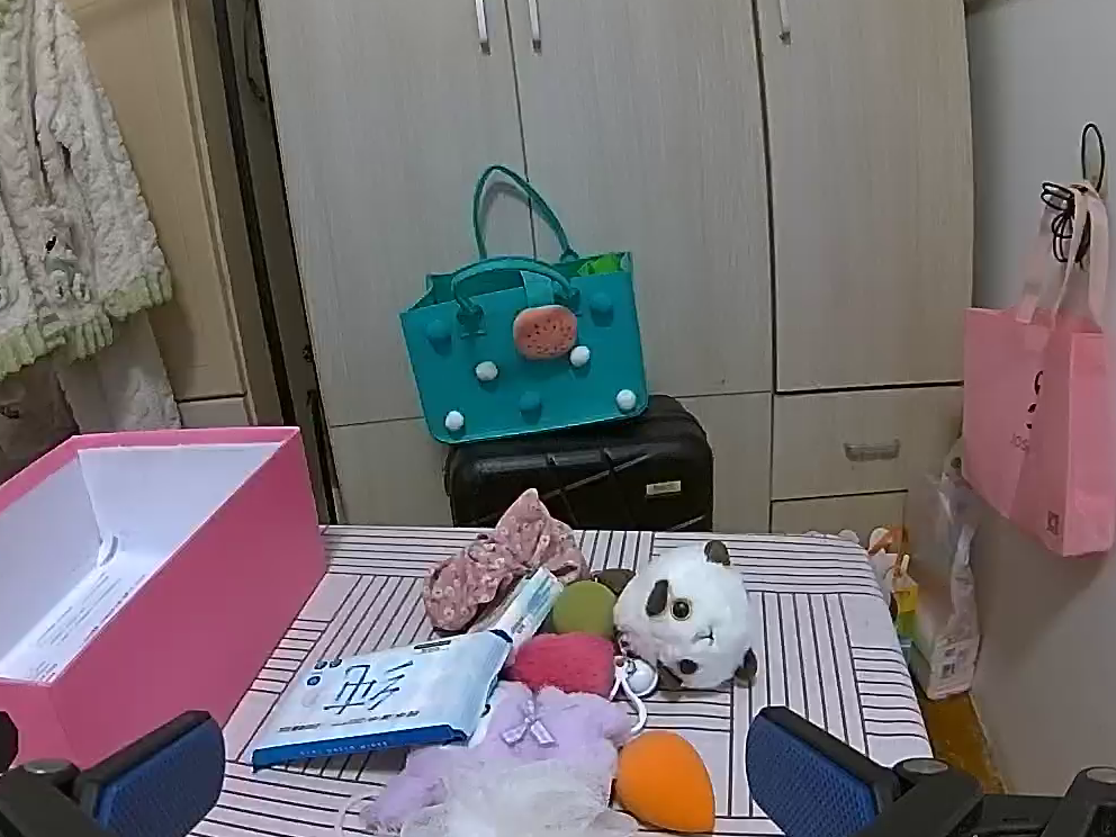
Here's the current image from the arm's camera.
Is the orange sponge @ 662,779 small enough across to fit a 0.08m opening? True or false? True.
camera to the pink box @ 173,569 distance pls ~0.398m.
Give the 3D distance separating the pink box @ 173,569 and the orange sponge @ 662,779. ~0.252m.
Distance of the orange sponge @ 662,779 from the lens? ~0.341m.
